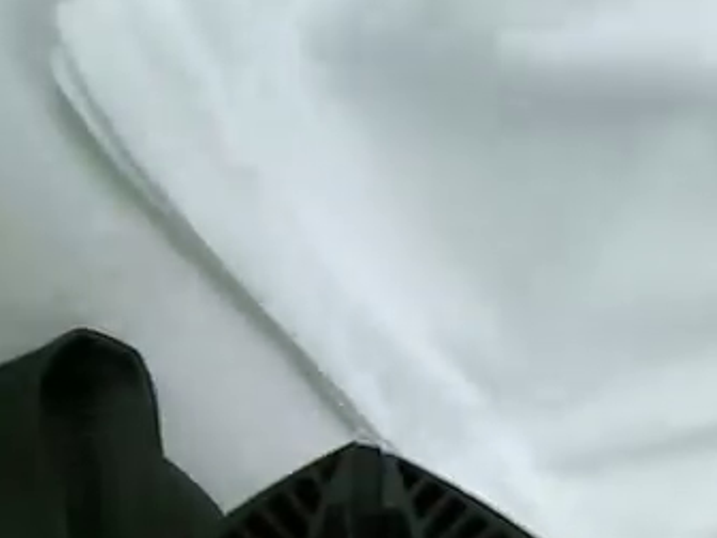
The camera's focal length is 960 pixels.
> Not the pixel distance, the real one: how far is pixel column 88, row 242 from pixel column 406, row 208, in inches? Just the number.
2.3
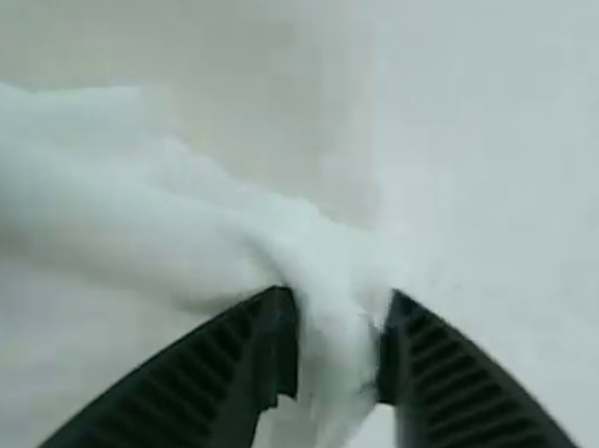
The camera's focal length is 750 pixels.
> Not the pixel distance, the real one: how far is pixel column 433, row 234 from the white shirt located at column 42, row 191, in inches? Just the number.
2.8
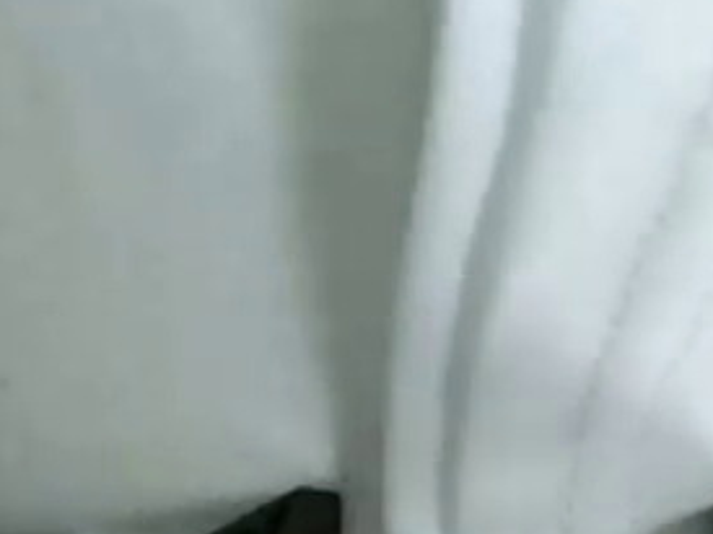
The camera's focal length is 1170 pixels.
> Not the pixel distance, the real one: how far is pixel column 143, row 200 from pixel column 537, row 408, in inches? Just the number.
1.8
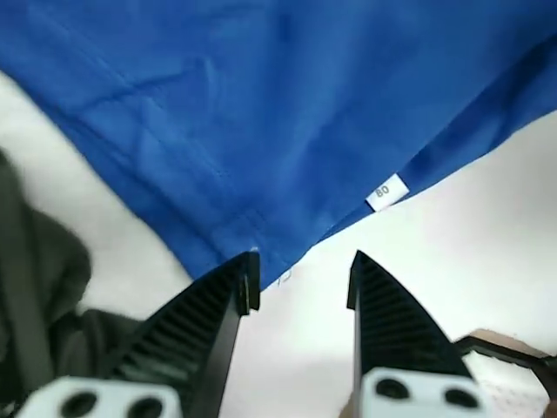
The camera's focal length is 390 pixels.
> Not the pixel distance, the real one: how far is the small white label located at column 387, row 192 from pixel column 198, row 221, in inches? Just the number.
3.0
